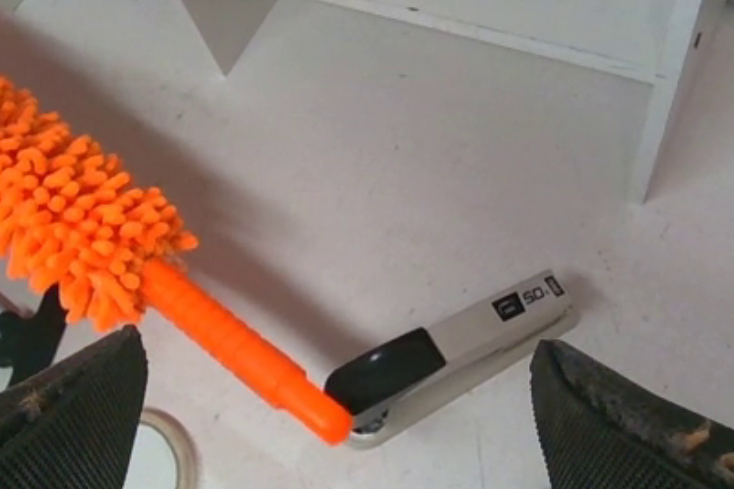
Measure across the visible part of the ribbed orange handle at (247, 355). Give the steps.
True size ≈ 13.2 cm
Edge pixels: (144, 270), (346, 436)
Size in the image = √((346 − 144)² + (436 − 270)²) = 261 px
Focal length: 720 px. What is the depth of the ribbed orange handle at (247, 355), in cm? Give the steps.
Depth = focal length × true size ÷ size in the image = 720 × 13.2 ÷ 261 = 36.4 cm
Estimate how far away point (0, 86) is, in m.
0.439
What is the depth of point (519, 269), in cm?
43.8
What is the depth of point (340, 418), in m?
0.345
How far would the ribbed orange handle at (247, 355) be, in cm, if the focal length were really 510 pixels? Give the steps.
Depth = focal length × true size ÷ size in the image = 510 × 13.2 ÷ 261 = 25.8 cm
